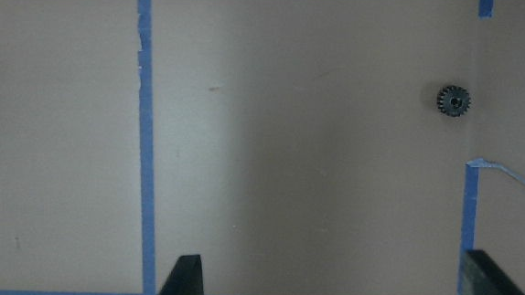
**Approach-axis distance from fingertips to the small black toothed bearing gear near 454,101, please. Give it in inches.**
Approx. 5.9 inches.

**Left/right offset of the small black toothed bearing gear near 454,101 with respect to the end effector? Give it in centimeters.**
About 10.0 centimeters right, I think.

